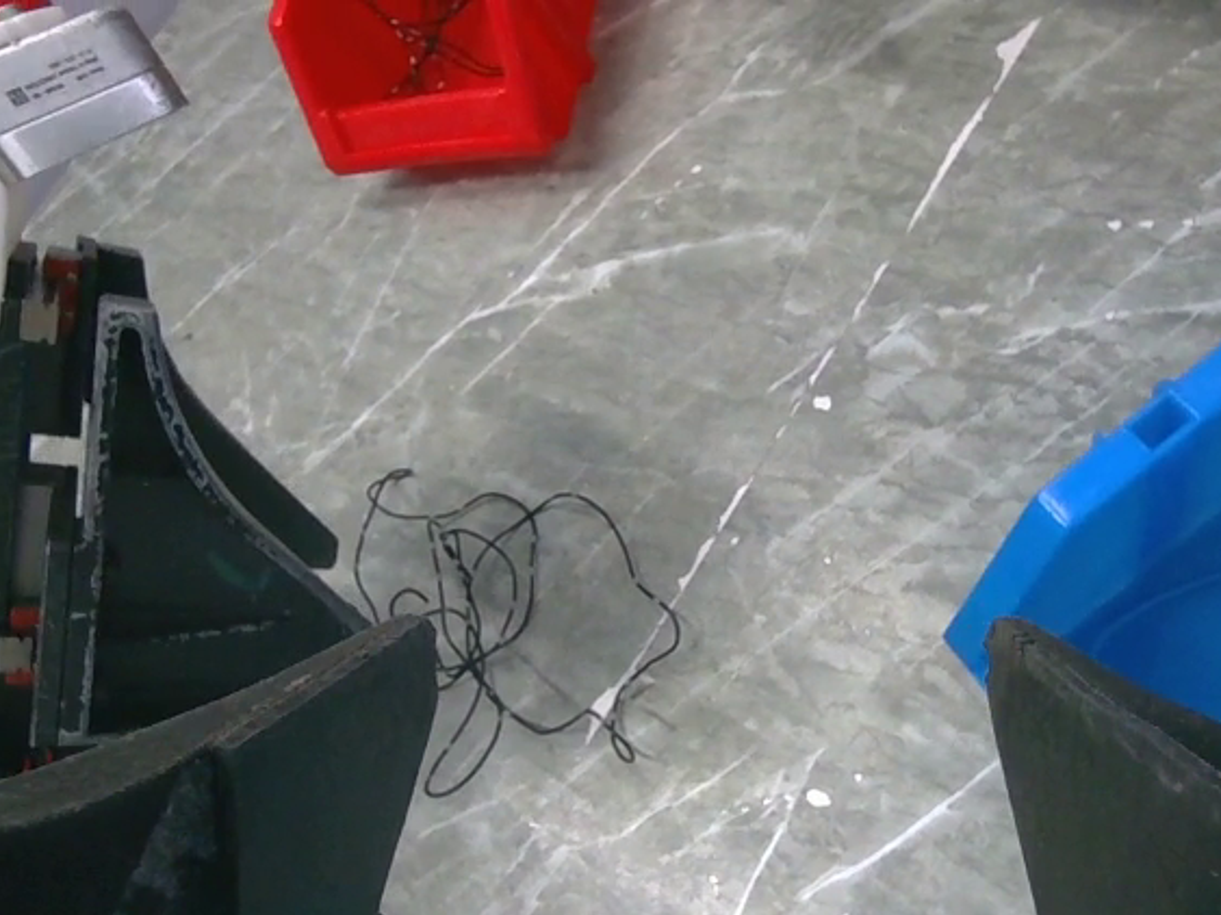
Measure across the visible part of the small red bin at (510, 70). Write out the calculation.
Actual size ≈ 12.8 cm
Opposite edges: (293, 86), (582, 86)
Size in the image = 582 − 293 = 289 px
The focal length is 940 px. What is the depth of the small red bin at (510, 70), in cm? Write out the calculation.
Distance from the camera = focal length × actual size ÷ size in the image = 940 × 12.8 ÷ 289 = 41.6 cm
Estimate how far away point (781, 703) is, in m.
0.329
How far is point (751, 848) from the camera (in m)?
0.319
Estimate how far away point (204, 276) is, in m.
0.496
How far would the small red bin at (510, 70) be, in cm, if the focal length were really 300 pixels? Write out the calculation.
Distance from the camera = focal length × actual size ÷ size in the image = 300 × 12.8 ÷ 289 = 13.3 cm
